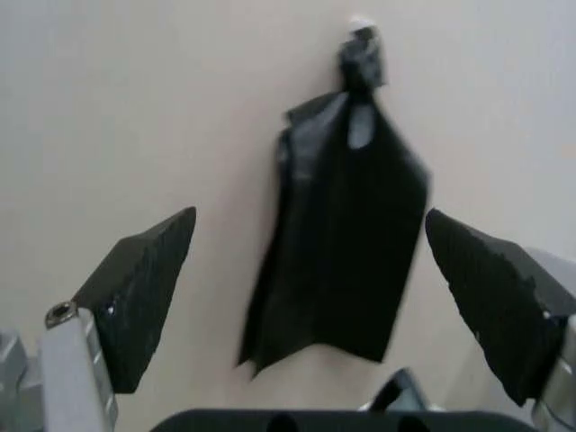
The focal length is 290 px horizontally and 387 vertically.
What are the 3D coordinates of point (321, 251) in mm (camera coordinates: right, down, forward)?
(55, 43, 478)

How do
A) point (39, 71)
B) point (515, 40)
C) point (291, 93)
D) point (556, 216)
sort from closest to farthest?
1. point (39, 71)
2. point (291, 93)
3. point (515, 40)
4. point (556, 216)

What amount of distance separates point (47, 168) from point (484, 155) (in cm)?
79.3

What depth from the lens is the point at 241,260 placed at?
1.614 ft

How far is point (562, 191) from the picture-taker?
75.5 centimetres

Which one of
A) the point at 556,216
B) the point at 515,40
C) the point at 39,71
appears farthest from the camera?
the point at 556,216

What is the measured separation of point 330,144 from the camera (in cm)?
43.8

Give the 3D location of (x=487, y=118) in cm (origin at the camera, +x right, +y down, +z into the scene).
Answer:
(42.6, -15.8, 62.2)

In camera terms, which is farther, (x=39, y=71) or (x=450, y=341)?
(x=450, y=341)

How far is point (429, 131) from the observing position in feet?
1.889

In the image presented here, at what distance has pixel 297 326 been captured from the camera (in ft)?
1.603

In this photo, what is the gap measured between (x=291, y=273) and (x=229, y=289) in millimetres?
121

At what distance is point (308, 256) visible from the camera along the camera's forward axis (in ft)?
1.501

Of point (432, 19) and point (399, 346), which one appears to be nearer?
point (432, 19)

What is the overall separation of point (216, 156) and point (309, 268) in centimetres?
19.6

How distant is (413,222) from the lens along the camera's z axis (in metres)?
0.516

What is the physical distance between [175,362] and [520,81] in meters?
0.818

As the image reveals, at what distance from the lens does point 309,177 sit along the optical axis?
0.412 m

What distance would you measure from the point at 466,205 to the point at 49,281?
775mm

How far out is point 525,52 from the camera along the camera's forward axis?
0.622 meters

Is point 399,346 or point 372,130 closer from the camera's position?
point 372,130

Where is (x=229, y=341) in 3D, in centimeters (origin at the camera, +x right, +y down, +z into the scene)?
(-10.3, 16.5, 51.2)

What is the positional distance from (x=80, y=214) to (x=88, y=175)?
4.3cm
